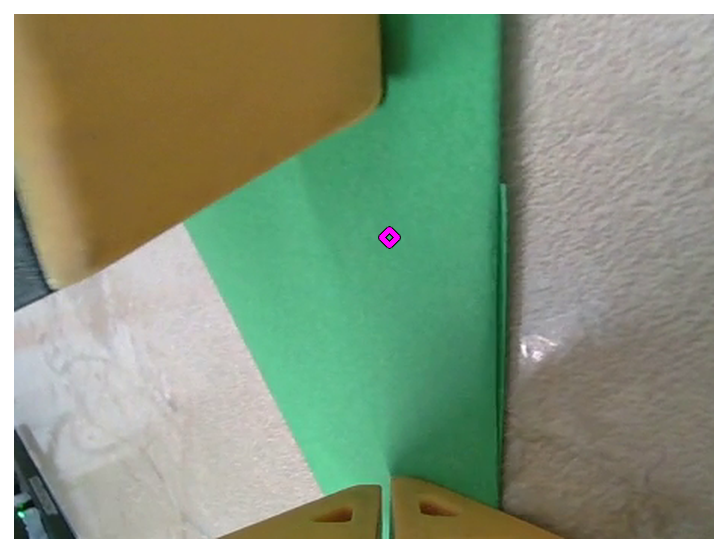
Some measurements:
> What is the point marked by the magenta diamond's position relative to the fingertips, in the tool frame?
0 millimetres to the left, 44 millimetres up and 5 millimetres forward to get there.
